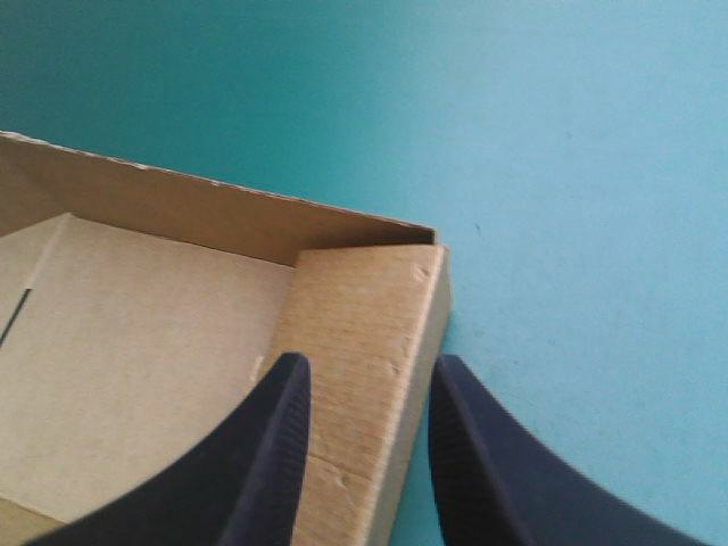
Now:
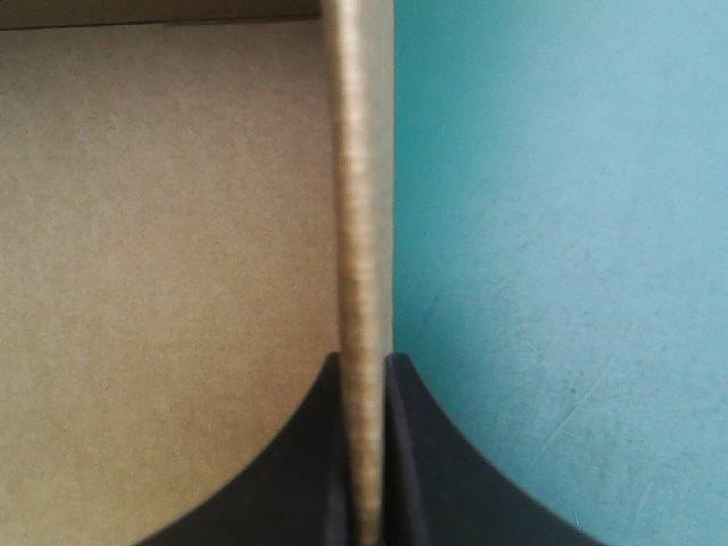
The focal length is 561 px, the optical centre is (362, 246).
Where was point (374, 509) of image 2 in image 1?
moved
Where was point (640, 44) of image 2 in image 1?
[383, 71]
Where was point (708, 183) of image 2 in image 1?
[431, 176]
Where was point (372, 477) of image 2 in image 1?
moved
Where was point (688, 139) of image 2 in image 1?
[417, 143]
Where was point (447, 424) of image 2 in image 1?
on the gripper
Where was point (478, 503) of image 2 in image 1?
on the gripper
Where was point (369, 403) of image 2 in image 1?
moved
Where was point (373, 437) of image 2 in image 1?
moved
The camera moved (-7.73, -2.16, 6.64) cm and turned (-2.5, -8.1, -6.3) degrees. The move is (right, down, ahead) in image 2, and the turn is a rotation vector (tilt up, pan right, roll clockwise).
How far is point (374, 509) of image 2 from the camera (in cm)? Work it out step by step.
Same point in image 1: it moved, so can't triangulate
Depth by eye: about 9.1 cm
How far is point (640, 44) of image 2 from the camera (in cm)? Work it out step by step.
Same point in image 1: (383, 71)
Lens distortion: small
With the camera's turn undone = (383, 71) rotated by (2.5, 8.1, 6.3) degrees = (485, 48)
Shift in x = 485 - 640 = -155 px
Pixels from centre = 485 - 362 = 123 px
Depth = (focal length * move right - pixels from centre * move ahead) / shift = (561 * (-7.73) - 123 * 6.64) / (-155) = (-4336.53 - 816.72) / (-155) = -5153.25 / (-155) = 33.2 cm
